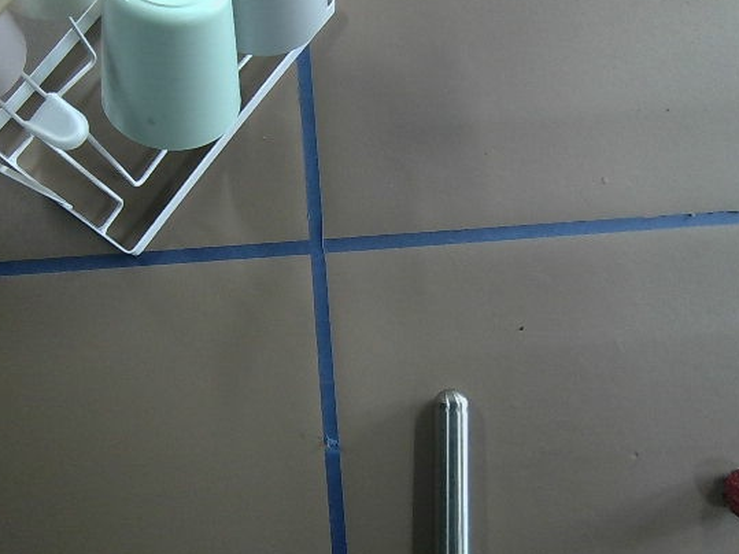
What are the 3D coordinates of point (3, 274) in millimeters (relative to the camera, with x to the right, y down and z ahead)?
(-244, -1, 418)

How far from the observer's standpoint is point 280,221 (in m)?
0.435

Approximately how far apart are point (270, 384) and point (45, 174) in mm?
207

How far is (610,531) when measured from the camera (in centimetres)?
43.0

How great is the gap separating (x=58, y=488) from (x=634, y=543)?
382 millimetres

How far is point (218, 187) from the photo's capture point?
1.424 ft

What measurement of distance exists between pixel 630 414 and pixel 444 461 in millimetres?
134

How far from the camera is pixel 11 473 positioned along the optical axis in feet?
1.331

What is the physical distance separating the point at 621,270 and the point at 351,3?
26.7 centimetres

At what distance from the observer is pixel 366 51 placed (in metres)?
0.451

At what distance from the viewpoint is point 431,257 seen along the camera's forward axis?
440 mm

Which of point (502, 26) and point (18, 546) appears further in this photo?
point (502, 26)

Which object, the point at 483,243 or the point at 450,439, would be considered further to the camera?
the point at 483,243

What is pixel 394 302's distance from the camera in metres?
0.435

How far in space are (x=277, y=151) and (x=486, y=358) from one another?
20.1 centimetres

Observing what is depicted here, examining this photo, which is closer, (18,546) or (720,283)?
(18,546)

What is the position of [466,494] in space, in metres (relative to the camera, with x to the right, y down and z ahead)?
(0.062, 0.139, 0.411)

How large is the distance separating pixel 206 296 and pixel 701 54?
39.3 centimetres

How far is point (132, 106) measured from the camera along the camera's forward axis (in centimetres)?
32.1

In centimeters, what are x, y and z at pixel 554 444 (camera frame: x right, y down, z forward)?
(12.5, 11.3, 43.3)

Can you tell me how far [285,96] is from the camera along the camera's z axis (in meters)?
0.443
